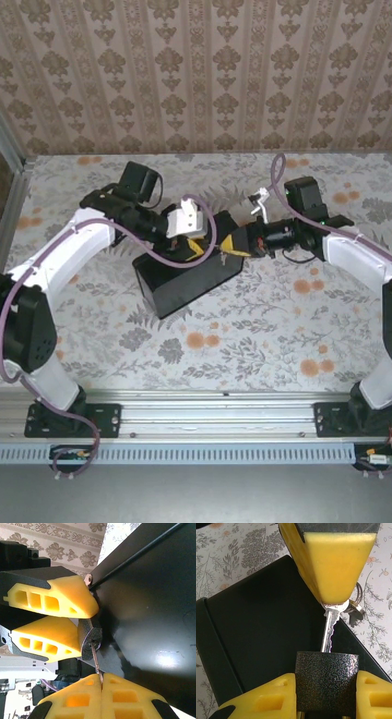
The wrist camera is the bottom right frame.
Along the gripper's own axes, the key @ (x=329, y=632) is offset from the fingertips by 0 cm right, 2 cm up and 2 cm forward.
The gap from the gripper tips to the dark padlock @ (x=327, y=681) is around 1 cm.
